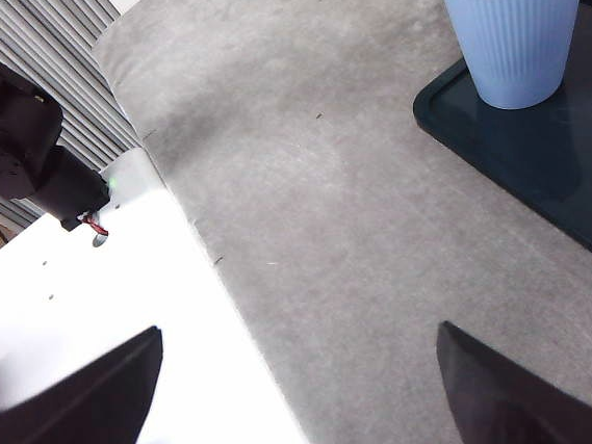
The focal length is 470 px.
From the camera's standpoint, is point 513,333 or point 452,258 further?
point 452,258

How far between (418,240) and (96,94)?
47.08 inches

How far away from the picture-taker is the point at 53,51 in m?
1.156

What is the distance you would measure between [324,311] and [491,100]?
191mm

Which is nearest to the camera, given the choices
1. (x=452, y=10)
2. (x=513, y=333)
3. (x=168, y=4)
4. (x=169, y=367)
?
(x=513, y=333)

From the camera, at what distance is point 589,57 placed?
329mm

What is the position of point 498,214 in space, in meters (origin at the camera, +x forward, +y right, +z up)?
(0.300, 0.130, 0.005)

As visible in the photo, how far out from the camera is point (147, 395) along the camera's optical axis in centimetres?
11.1

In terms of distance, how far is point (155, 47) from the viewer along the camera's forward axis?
0.651 m

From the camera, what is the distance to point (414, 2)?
453mm

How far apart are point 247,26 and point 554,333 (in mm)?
478

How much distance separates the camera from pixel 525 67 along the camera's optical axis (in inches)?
11.59

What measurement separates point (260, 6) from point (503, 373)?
0.578 meters

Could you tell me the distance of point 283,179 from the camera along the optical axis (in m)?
0.402

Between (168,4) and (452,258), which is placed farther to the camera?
(168,4)

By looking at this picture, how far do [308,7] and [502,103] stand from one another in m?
0.286

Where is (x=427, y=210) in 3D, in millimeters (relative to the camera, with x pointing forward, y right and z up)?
(324, 91, 8)

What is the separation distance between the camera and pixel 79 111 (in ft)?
4.226

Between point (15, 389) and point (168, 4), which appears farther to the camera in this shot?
point (168, 4)

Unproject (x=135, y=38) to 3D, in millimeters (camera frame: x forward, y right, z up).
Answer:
(694, -234, 268)

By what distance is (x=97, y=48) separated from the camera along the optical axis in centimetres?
74.2

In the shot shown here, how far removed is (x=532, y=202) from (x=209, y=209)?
26.0cm

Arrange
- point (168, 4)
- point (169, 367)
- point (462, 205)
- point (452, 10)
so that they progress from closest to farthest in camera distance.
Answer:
point (452, 10) → point (462, 205) → point (169, 367) → point (168, 4)
